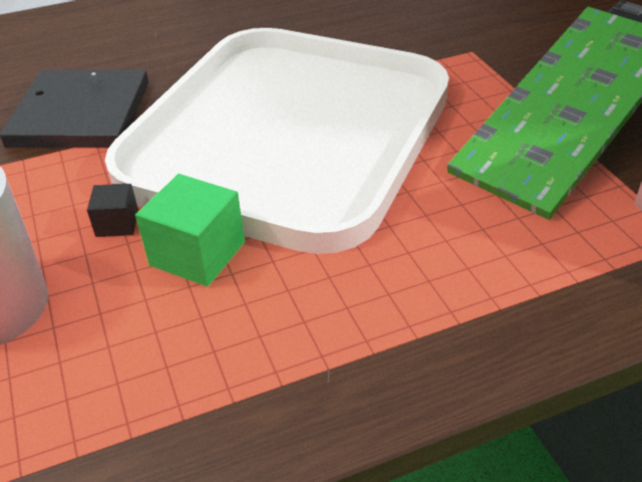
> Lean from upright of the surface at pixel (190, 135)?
90 deg
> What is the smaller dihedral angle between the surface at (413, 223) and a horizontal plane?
0 deg
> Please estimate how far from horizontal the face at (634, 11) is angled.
0 deg
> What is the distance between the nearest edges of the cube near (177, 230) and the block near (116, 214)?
0.032 metres
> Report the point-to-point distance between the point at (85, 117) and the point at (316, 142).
0.219 metres
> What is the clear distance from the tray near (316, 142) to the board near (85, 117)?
0.010 metres
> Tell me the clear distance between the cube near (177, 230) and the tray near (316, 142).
0.004 metres
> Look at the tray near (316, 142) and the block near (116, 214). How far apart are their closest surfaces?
0.005 metres
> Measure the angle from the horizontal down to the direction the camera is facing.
43 deg
